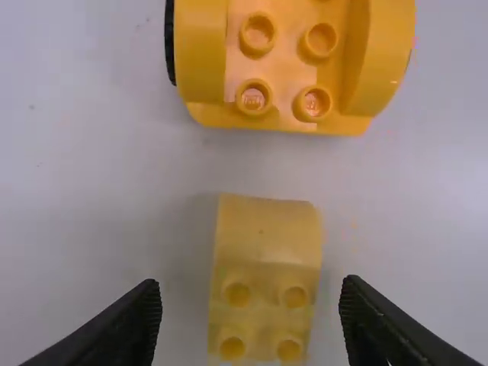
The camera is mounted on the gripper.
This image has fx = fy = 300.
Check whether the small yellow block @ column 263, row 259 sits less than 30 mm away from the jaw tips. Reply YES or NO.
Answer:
YES
